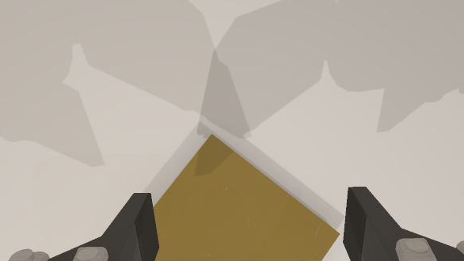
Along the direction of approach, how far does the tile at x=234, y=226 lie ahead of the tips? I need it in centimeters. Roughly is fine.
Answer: 2 centimeters.
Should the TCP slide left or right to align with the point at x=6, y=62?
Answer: Left.
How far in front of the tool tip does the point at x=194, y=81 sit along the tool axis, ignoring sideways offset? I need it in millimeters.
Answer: 54 millimeters.
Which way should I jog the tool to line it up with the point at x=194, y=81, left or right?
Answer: Left.
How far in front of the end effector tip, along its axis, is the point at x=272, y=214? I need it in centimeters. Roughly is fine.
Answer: 3 centimeters.
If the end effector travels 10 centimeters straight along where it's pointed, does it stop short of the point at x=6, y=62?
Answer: No.
